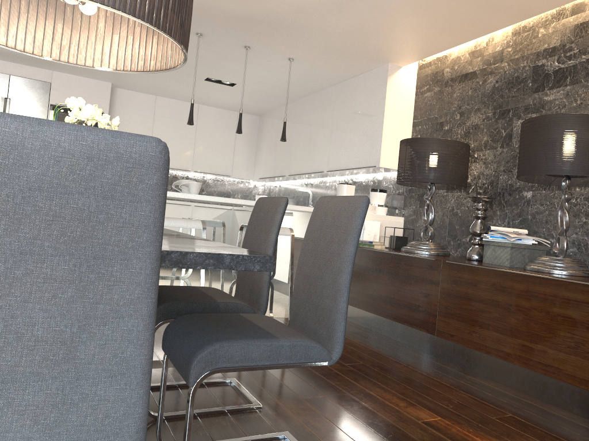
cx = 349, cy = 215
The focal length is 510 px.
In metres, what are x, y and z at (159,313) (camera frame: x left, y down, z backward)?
(0.77, 0.40, -2.03)

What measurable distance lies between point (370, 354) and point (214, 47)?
338 cm

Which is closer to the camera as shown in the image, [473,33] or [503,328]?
[503,328]

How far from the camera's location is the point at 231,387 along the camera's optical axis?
8.27ft

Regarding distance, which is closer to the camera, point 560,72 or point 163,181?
point 163,181

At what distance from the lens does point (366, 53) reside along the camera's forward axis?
4.77 meters

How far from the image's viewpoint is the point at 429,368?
3213 mm

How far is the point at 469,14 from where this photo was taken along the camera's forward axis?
3.73 meters

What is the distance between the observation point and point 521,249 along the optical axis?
3.32 metres

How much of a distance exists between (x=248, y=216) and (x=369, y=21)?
3771 millimetres

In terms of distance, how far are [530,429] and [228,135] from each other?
6.61 metres

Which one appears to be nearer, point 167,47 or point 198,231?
point 167,47

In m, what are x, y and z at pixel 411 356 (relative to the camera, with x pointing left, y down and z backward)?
(-0.42, 0.98, -3.50)

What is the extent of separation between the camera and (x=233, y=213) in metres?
7.70

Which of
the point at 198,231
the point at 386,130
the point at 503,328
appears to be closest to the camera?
the point at 503,328

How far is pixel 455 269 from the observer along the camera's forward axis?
11.2 feet

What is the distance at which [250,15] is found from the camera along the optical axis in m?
4.13

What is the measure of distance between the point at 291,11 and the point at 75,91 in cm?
409

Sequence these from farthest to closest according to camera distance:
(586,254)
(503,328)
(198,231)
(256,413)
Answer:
(198,231), (586,254), (503,328), (256,413)

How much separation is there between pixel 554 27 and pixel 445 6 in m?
0.84

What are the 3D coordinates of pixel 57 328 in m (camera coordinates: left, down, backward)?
(0.45, 0.17, -0.77)

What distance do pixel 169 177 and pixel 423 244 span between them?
5046mm

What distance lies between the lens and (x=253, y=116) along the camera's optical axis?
8.11 m
